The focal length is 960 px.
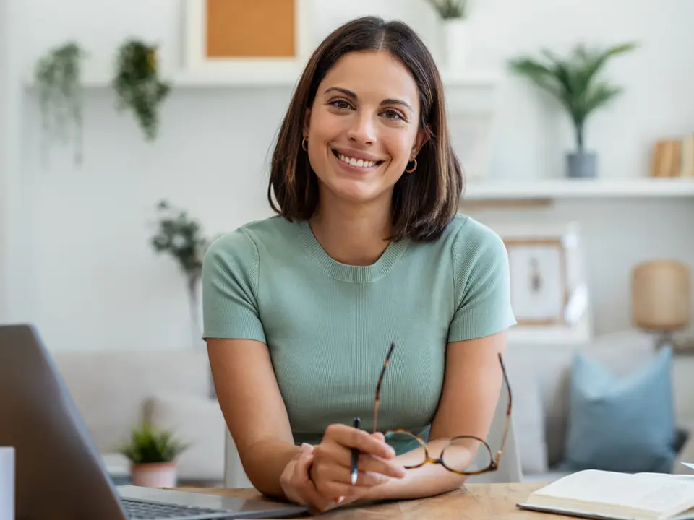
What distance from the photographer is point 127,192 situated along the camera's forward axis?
4.27 meters

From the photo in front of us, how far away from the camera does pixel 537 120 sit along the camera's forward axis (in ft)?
14.2

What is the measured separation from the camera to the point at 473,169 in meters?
4.12

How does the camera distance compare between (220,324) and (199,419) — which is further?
(199,419)

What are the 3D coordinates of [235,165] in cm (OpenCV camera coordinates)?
(-50, -43, 432)

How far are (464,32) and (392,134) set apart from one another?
9.56 ft

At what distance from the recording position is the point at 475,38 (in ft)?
14.3

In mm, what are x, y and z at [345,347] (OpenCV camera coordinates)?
(-3, 127, 1402)

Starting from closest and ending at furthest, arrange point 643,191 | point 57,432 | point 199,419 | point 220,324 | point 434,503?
point 57,432 < point 434,503 < point 220,324 < point 199,419 < point 643,191

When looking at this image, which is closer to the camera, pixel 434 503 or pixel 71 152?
pixel 434 503

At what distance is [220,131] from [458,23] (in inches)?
45.6

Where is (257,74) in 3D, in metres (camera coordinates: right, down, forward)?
(-0.39, -0.80, 4.15)

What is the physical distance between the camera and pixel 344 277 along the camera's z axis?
145cm

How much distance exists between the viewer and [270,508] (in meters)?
1.08

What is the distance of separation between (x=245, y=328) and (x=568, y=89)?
3.09 meters

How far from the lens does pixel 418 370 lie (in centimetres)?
139

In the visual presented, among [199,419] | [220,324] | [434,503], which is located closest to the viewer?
[434,503]

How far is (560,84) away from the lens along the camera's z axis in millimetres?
4235

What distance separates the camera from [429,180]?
153cm

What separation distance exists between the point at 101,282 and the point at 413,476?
3338mm

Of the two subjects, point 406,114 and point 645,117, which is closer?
point 406,114

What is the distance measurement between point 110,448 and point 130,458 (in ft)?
3.61

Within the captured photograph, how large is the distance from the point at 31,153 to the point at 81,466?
3625 millimetres
